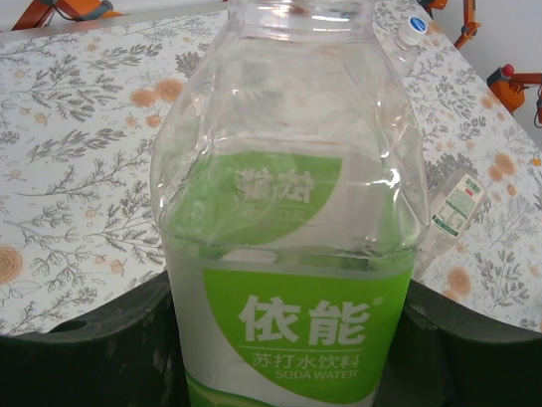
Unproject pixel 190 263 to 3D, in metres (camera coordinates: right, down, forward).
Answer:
(-0.016, 0.012, 0.078)

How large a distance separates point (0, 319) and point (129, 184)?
0.183 metres

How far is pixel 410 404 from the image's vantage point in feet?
0.264

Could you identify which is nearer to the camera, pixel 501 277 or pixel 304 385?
pixel 304 385

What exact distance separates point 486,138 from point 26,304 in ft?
2.460

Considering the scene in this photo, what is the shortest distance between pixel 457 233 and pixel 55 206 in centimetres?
48.9

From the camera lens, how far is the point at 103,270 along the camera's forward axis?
0.413m

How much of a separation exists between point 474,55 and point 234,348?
97.3 cm

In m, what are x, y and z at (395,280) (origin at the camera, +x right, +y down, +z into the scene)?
(0.026, 0.016, 0.079)

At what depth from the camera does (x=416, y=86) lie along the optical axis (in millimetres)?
710

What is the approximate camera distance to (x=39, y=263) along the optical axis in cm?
39.7

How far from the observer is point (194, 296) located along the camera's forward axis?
0.081m

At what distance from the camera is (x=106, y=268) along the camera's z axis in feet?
1.360

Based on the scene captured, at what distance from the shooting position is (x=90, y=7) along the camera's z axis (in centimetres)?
55.8

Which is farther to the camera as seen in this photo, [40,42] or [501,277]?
[501,277]

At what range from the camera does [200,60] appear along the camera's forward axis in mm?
575

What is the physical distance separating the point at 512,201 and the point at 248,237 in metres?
0.719

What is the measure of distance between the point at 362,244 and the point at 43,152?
0.468 meters

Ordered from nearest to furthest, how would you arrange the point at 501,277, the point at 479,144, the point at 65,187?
the point at 65,187
the point at 501,277
the point at 479,144

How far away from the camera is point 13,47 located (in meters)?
0.492

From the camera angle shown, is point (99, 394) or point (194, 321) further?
point (194, 321)

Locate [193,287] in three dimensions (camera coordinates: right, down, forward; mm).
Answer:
(-16, 17, 80)

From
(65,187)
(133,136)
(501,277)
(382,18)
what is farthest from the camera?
(382,18)
